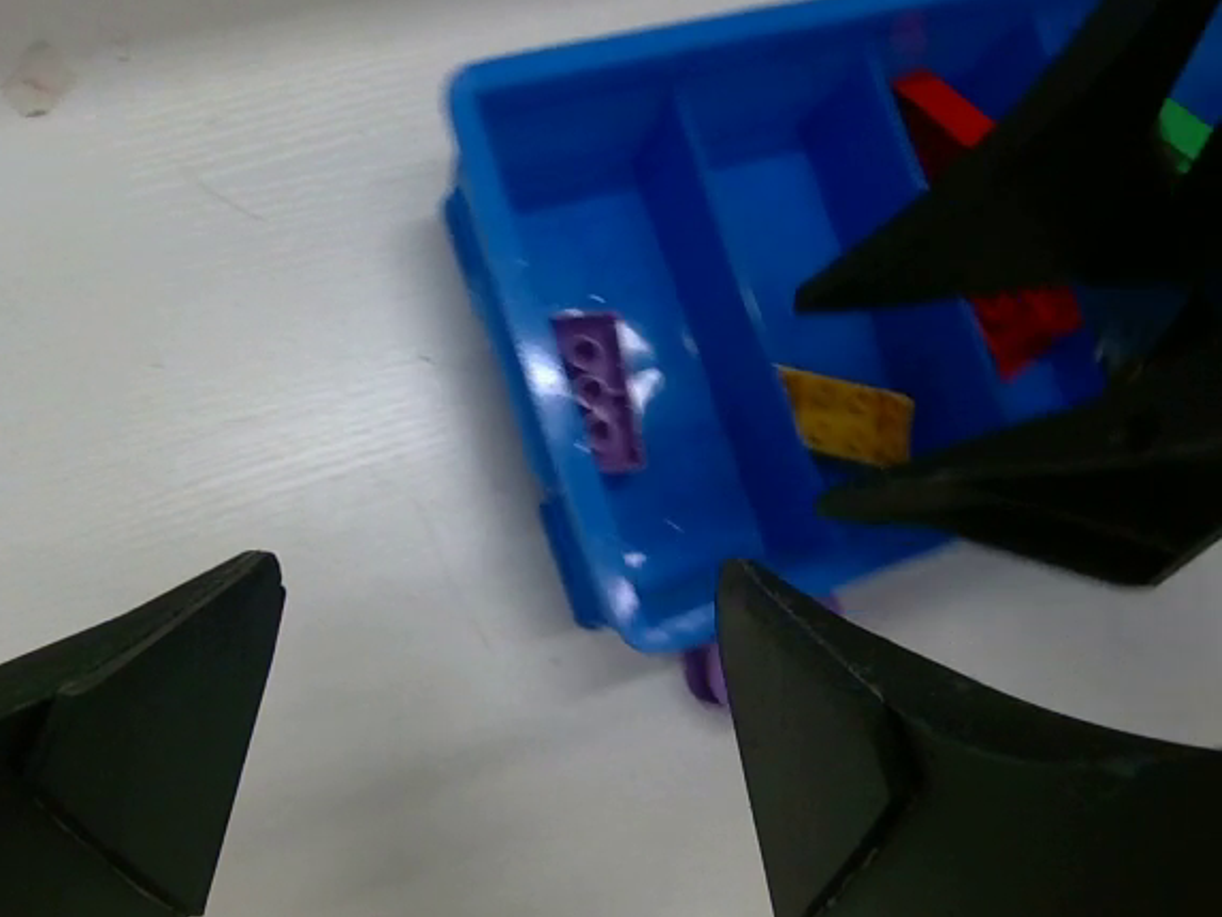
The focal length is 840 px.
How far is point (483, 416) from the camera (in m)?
0.342
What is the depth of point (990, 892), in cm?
6.2
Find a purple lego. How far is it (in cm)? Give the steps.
Position in the image: (589, 335)
Edge pixels: (584, 315), (617, 473)
Span in the image = sqrt((617 - 584)^2 + (473 - 315)^2) = 161 px
True span ≈ 6.4 cm
Depth = focal length * true span / span in the image = 840 * 6.4 / 161 = 33.4 cm
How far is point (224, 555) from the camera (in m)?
0.318
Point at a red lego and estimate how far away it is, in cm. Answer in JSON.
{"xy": [1024, 323], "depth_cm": 33.5}
